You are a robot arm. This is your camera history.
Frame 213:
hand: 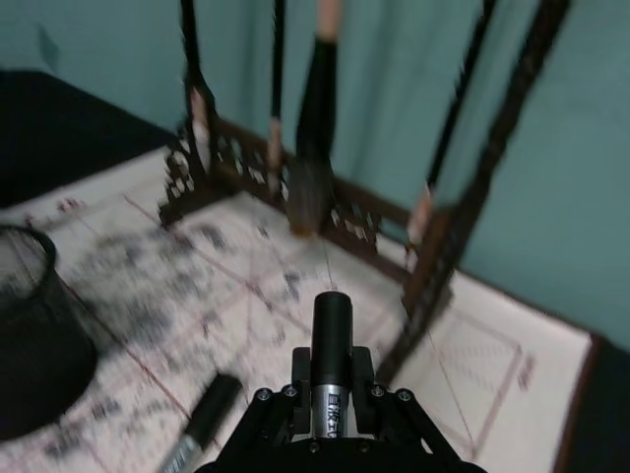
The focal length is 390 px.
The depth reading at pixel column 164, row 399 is 22.3 cm.
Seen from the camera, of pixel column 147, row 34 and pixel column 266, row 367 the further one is pixel column 147, row 34.
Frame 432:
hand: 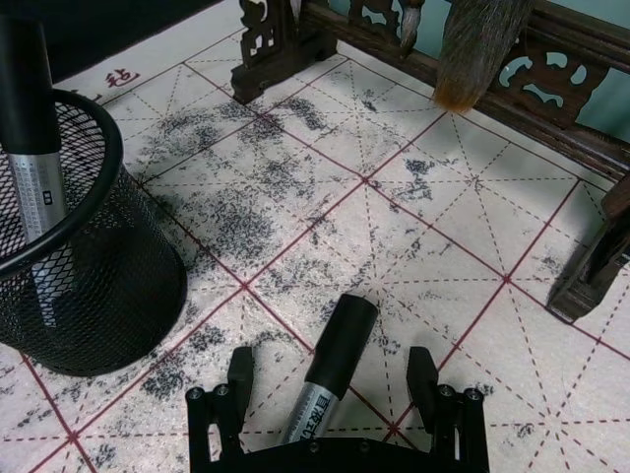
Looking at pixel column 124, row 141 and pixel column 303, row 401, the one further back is pixel column 124, row 141.
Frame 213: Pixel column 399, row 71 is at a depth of 33.1 cm.
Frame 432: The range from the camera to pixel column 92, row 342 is 16.0 cm.
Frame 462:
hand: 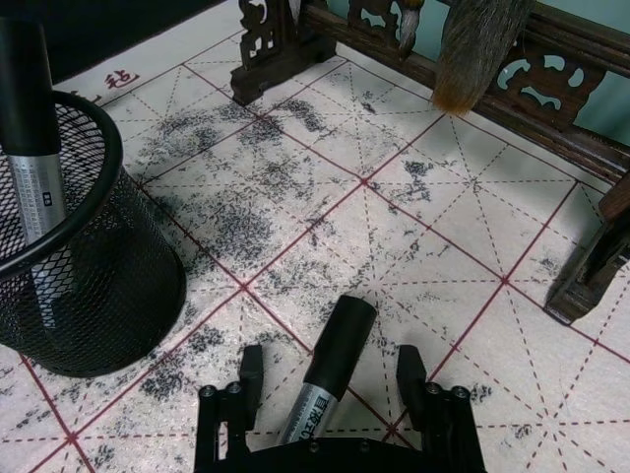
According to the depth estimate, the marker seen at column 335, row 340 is 17.5 cm from the camera.
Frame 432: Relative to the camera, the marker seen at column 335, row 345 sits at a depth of 17.3 cm.
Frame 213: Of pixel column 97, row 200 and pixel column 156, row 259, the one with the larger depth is pixel column 97, row 200.
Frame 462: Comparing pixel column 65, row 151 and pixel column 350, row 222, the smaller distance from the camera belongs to pixel column 65, row 151.
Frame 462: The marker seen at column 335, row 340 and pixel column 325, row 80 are 21.7 cm apart.
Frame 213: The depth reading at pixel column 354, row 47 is 34.1 cm.
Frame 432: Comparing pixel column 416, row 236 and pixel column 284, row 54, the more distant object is pixel column 284, row 54.
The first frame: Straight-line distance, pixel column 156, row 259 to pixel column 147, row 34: 33.8 cm.
